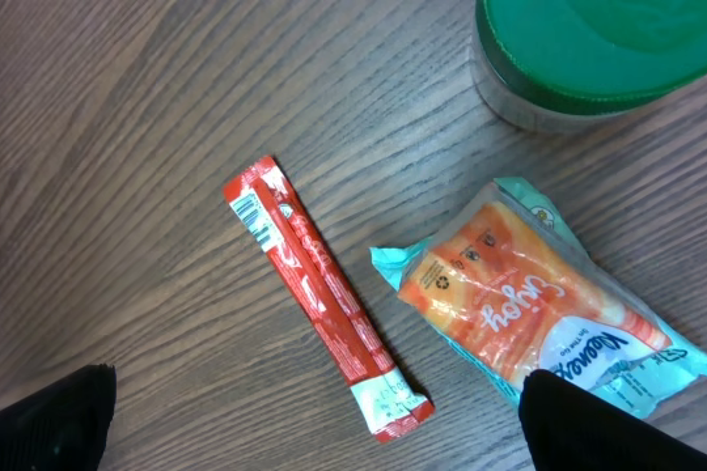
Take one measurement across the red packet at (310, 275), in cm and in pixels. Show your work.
True size ≈ 15.5 cm
Opposite edges: (244, 173), (410, 430)
Apparent size = √((410 - 244)² + (430 - 173)²) = 306 px
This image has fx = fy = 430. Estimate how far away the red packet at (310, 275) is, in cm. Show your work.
Distance = focal length · true size / apparent size = 430 · 15.5 / 306 = 21.8 cm
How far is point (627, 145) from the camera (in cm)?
17.5
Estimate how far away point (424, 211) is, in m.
0.204
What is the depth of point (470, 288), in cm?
15.0
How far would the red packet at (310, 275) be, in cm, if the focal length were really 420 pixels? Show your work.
Distance = focal length · true size / apparent size = 420 · 15.5 / 306 = 21.3 cm
